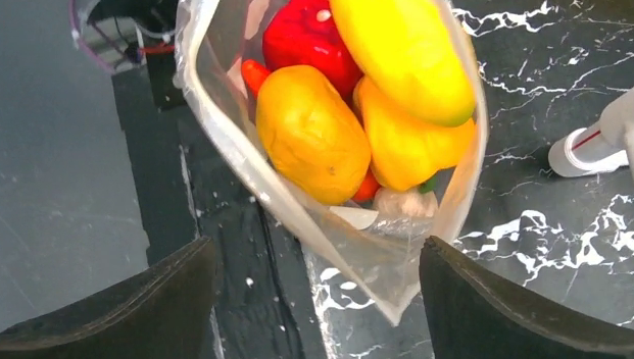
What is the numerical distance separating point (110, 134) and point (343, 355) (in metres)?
0.320

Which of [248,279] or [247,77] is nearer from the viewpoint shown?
[247,77]

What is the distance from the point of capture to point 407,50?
0.225m

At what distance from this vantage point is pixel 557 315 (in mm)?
83

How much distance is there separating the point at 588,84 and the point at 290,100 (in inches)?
11.89

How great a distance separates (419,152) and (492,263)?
0.179 meters

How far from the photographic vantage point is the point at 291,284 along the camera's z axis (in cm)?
40.9

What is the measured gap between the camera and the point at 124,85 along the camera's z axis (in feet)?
1.530

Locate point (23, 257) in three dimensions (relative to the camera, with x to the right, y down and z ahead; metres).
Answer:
(-0.301, 0.080, 0.453)

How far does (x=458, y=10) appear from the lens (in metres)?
0.422

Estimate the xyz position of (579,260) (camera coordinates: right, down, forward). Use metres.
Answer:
(0.224, 0.069, 0.371)

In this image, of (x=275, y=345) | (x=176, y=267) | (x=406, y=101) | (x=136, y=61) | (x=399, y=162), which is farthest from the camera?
(x=136, y=61)

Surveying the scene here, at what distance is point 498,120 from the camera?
40.0 centimetres

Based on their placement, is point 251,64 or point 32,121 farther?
point 32,121

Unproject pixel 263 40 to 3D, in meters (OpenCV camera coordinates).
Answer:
(-0.034, -0.090, 0.287)

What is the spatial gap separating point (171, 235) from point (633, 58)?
45.7 centimetres

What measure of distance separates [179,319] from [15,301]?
0.441m

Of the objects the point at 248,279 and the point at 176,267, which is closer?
the point at 176,267

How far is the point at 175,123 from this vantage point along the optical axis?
0.450 metres

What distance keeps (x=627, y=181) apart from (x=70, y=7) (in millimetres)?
586

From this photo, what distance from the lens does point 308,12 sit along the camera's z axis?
0.283 meters

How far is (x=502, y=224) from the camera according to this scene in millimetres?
385

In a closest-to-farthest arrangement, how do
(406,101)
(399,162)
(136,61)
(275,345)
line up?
(406,101) < (399,162) < (275,345) < (136,61)
